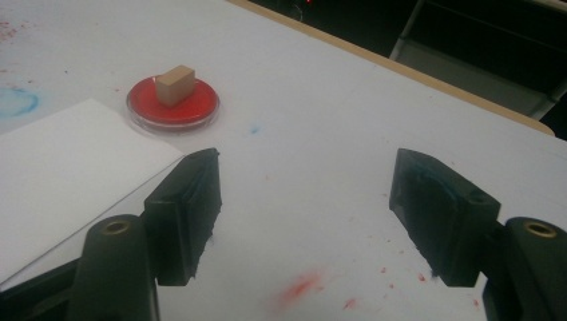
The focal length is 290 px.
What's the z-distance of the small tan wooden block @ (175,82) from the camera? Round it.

Approximately 24 centimeters.

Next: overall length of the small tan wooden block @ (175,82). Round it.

Approximately 4 centimeters.

